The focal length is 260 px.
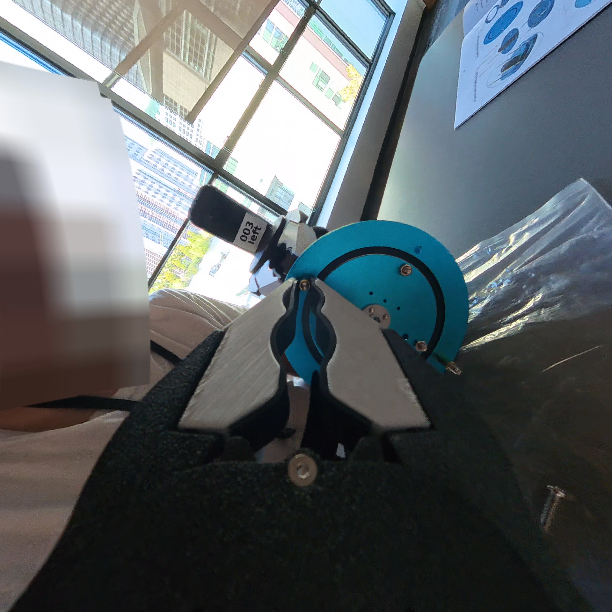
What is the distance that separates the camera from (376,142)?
95.08 inches

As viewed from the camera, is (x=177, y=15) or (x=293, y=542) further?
(x=177, y=15)

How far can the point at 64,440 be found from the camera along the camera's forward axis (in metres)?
0.238

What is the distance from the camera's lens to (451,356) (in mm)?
153

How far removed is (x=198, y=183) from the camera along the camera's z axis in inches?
73.93

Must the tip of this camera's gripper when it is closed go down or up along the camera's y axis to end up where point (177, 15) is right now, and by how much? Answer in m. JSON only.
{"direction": "up", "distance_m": 1.894}

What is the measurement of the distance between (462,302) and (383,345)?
8.9cm

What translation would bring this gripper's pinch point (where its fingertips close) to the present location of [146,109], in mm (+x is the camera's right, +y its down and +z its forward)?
(-1075, -1307, 1576)

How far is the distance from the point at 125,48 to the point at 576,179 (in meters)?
2.452

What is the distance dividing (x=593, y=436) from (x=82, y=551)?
0.169m

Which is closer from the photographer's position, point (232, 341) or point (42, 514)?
point (232, 341)

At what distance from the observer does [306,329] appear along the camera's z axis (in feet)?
0.497

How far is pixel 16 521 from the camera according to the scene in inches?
7.74

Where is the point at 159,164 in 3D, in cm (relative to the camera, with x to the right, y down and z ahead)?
(-101.0, -97.5, 177.5)

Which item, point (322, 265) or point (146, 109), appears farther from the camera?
point (146, 109)

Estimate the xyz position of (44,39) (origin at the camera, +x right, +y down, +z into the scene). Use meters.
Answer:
(-1.543, -1.571, 1.515)

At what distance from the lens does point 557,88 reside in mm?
198

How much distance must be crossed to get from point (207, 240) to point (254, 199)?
49.1 centimetres

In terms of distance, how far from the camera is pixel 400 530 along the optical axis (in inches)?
1.71

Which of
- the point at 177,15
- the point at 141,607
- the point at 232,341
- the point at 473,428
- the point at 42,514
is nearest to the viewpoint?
the point at 141,607

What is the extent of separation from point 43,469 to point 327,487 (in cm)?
30.9

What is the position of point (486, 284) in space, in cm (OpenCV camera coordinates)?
(12.3, -1.5, 17.6)

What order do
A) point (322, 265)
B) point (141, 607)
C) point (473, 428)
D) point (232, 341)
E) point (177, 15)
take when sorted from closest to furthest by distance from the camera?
point (141, 607), point (473, 428), point (232, 341), point (322, 265), point (177, 15)

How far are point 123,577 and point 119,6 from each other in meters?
2.614

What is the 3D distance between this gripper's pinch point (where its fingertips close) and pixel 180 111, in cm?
222.2

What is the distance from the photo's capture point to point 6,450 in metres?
0.223

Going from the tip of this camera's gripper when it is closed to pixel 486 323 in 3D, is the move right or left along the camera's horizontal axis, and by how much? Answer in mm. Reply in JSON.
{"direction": "right", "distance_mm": 116}
